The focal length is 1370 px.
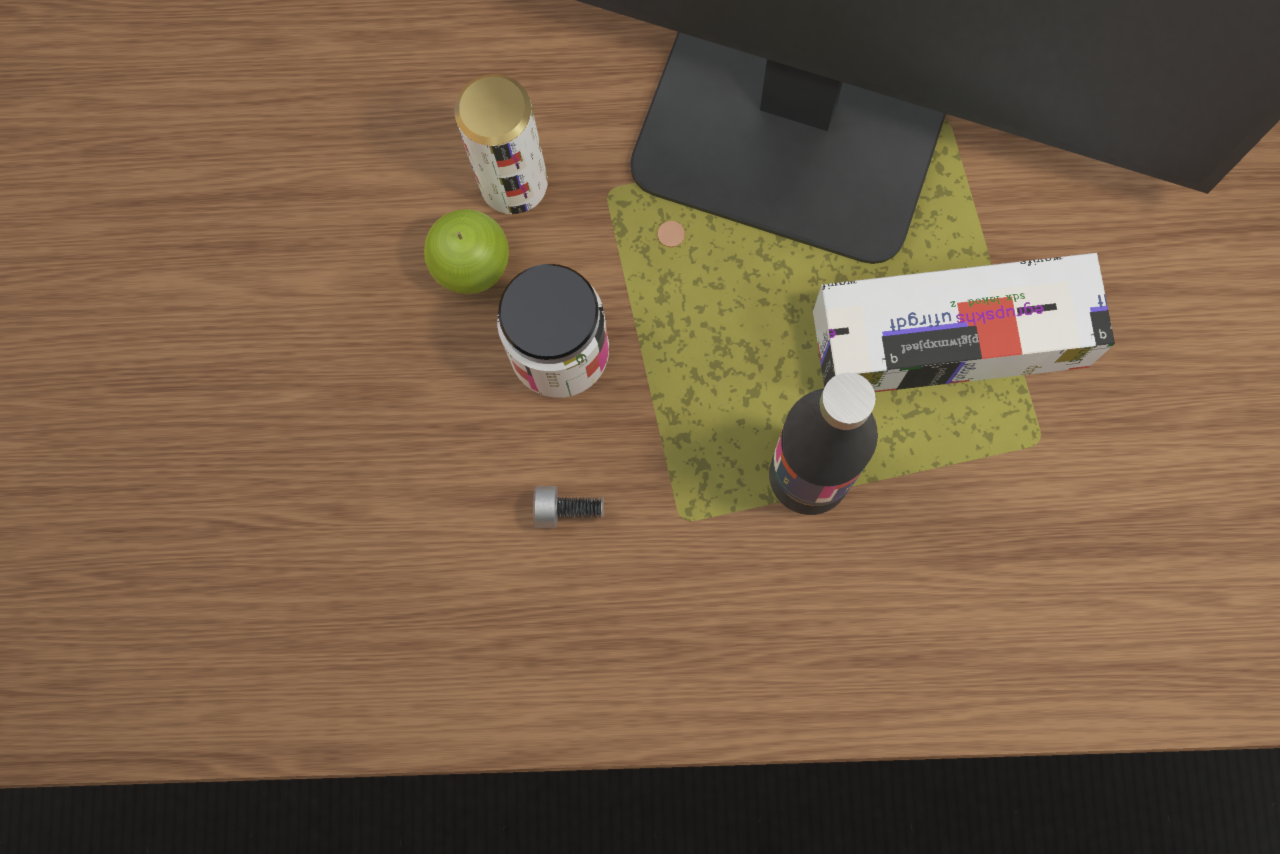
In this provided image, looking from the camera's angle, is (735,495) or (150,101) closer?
(735,495)

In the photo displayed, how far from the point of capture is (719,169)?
1.054 m

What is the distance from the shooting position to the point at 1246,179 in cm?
105.4

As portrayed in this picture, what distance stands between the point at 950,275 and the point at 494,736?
461 mm

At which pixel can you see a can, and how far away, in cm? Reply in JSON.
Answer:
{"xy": [502, 143], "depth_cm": 93.4}

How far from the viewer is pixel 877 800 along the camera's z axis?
1662 mm

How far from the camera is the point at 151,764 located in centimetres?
97.4

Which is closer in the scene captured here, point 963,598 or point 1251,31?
point 1251,31

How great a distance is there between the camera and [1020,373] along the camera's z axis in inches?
39.98

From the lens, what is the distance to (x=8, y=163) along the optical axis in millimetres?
1081

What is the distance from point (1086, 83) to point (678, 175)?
319mm

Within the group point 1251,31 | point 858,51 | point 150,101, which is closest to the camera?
point 1251,31

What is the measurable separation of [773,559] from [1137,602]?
262mm

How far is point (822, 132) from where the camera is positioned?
1059 mm

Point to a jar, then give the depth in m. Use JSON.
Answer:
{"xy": [553, 330], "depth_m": 0.934}

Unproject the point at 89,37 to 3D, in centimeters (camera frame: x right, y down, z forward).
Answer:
(-44.4, -31.4, 110.4)

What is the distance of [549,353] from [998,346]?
31.5cm

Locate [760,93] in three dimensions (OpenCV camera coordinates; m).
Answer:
(0.094, -0.260, 1.068)

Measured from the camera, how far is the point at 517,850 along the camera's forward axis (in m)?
1.659
